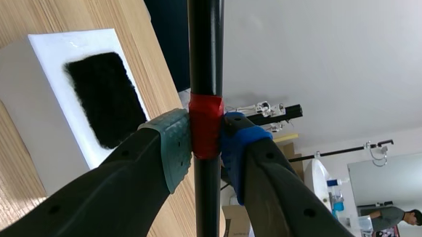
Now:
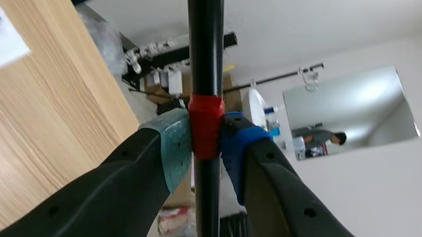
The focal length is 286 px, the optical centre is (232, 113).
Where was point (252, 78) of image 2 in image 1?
[316, 150]
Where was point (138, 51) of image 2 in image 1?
hidden
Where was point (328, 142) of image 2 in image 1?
[401, 223]
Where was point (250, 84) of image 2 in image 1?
[313, 156]
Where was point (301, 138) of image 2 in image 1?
[368, 217]
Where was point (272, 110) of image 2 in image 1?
[335, 183]
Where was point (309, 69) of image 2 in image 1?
[377, 145]
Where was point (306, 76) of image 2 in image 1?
[374, 151]
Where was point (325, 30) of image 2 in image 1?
[393, 105]
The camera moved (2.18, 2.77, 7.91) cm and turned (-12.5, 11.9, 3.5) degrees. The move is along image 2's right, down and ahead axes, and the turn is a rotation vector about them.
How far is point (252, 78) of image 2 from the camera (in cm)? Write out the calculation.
In image 1: (316, 150)
Lens distortion: small
Without the rotation = (316, 150) rotated by (12.5, -11.9, -3.5) degrees = (254, 84)
Disparity in y = 84 - 78 = 6 px, too small to triangulate
Depth: about 259.9 cm
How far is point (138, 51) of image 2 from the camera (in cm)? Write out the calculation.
In image 1: hidden, so can't triangulate
Depth: about 180.2 cm
